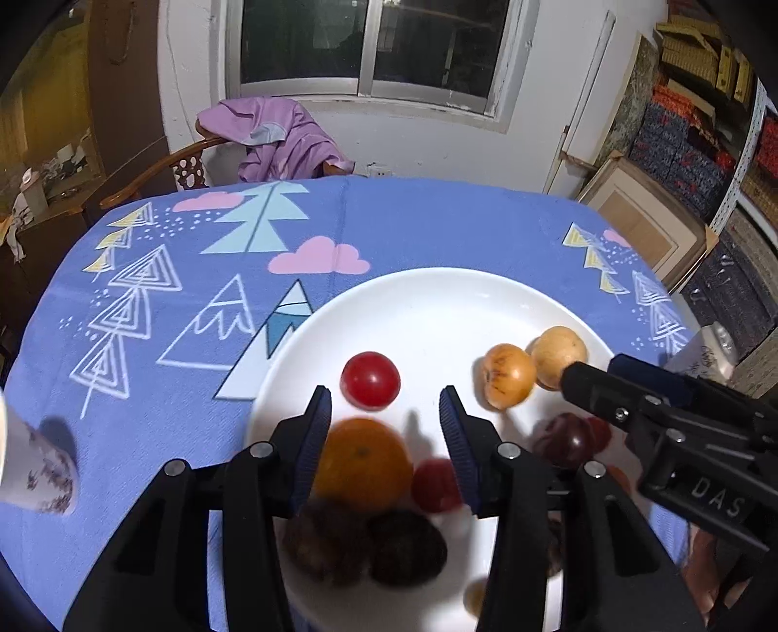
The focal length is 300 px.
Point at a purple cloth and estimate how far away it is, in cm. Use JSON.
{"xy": [287, 146], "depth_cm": 67.8}
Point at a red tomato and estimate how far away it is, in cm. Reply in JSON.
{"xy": [368, 378], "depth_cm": 15.2}
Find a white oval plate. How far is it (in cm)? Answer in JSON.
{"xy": [431, 319], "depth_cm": 20.5}
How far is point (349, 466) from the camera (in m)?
0.110
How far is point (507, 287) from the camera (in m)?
0.212
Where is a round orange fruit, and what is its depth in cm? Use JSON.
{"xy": [365, 468], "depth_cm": 11.0}
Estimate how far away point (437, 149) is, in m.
1.042
